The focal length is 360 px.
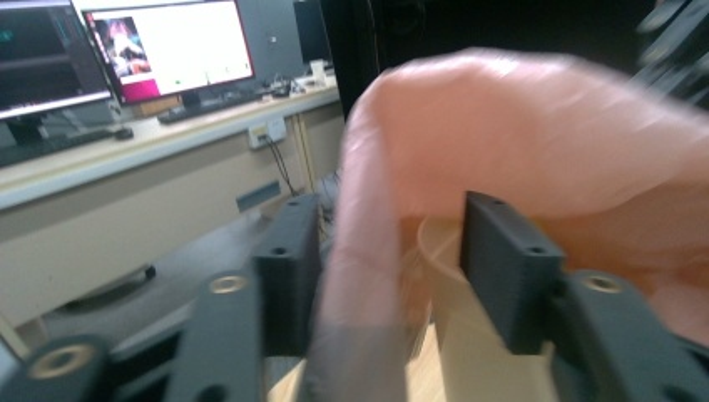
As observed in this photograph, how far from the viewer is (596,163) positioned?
121 millimetres

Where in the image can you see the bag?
(537,136)

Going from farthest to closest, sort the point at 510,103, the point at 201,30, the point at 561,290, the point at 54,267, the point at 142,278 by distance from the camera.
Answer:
the point at 142,278 → the point at 201,30 → the point at 54,267 → the point at 510,103 → the point at 561,290

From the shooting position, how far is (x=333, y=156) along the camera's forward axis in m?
1.804

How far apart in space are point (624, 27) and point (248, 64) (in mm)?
1471

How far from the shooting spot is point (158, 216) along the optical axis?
1287 mm

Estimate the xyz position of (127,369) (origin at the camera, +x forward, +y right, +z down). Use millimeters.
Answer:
(62, -39, 29)

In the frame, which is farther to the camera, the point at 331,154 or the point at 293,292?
the point at 331,154

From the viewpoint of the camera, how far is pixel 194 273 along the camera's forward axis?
1.753 m

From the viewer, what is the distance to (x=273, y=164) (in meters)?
1.572

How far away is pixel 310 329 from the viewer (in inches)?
3.26

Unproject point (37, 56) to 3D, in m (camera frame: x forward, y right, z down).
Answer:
(1.237, -1.090, -0.495)

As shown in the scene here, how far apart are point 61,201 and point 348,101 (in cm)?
101.7

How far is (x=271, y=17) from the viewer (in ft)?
16.260

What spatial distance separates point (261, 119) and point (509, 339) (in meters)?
1.478

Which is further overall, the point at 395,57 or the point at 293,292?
the point at 395,57

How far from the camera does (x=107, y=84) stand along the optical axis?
138.6 cm

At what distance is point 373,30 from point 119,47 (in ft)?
3.185
